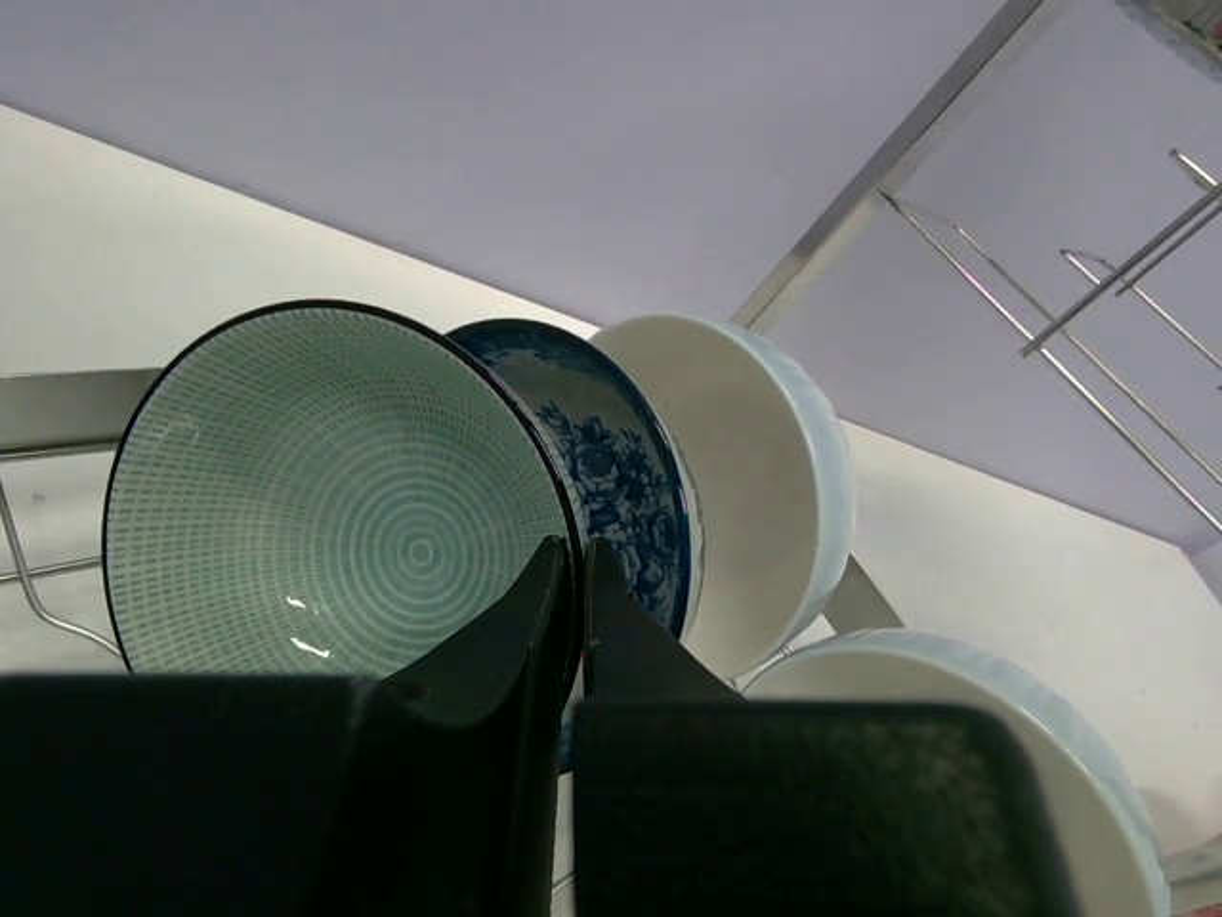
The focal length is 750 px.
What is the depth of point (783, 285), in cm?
32.0
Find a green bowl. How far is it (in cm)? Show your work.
Position in the image: (333, 488)
Edge pixels: (110, 484), (566, 491)
Apparent size = sqrt((566 - 110)**2 + (491 - 484)**2) = 456 px
Actual size ~ 9.9 cm
Distance from the camera = focal length * actual size / apparent size = 750 * 9.9 / 456 = 16.3 cm
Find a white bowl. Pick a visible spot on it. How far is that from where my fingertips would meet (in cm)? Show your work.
Where the fingertips would meet: pixel (578, 552), depth ~ 14.9 cm
White bowl: pixel (757, 434), depth ~ 21.4 cm
Ahead = object depth - fingertip depth = 21.4 - 14.9 = 6.5 cm
Right of the fingertips ~ 4.8 cm
Down from the fingertips ~ -2.6 cm
Total distance = sqrt(ahead**2 + right**2 + down**2) = sqrt(6.5**2 + 4.8**2 + (-2.6)**2) = 8.5 cm
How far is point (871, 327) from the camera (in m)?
0.49
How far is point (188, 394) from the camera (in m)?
0.16
